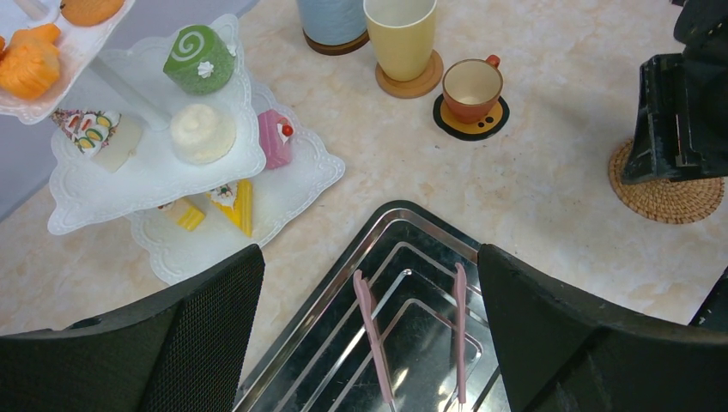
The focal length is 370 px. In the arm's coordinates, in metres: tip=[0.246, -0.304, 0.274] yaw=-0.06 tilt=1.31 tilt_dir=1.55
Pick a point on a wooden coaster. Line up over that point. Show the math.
Wooden coaster: at (670, 202)
Going straight down, the gripper lands at: (410, 329)
Gap right in the picture: about 0.277 m
Gap up in the picture: about 0.119 m
Picture right, in the arm's axes = (cos(yaw), sin(yaw)) = (cos(-0.06), sin(-0.06)) = (0.998, -0.060)
Picture up, in the arm's axes = (-sin(yaw), cos(yaw)) = (0.060, 0.998)
Move = gap right * picture right + gap up * picture up = 0.277 * (0.998, -0.060) + 0.119 * (0.060, 0.998) = (0.284, 0.102) m
Goal = tip + move = (0.246, -0.304) + (0.284, 0.102) = (0.530, -0.202) m
Distance to move = sqrt(0.284^2 + 0.102^2) = 0.302 m
Lined up before moving (within 0.02 m)? 0.302 >= 0.02, so no
